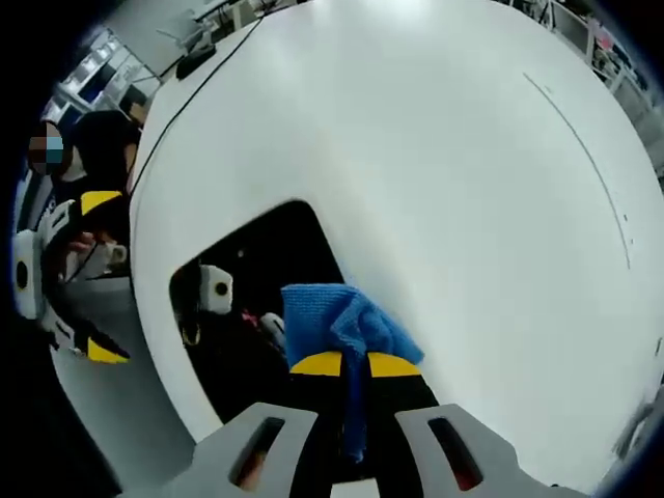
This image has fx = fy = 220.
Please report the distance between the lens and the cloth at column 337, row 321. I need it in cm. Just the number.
11.5
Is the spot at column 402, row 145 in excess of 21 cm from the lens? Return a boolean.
false
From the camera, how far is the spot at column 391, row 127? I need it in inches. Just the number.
6.0
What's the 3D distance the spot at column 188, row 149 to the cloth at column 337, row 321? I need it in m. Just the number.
0.249
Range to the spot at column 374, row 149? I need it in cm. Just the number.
15.1
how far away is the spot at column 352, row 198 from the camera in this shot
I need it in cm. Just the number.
14.7
